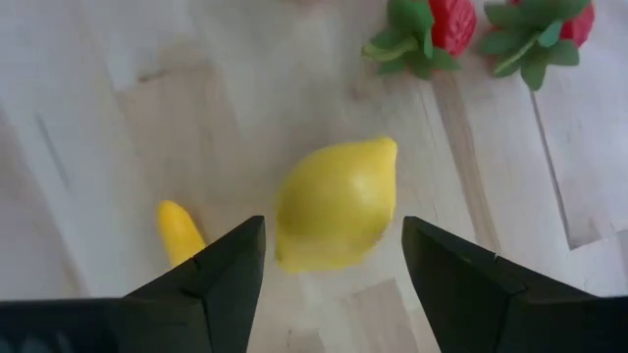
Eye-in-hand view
Query: Quick one: is the yellow lemon at x=338, y=205 under 2 cm wide?
Result: no
Query: Distance of the yellow lemon at x=338, y=205 from the lens?
Result: 10.6 cm
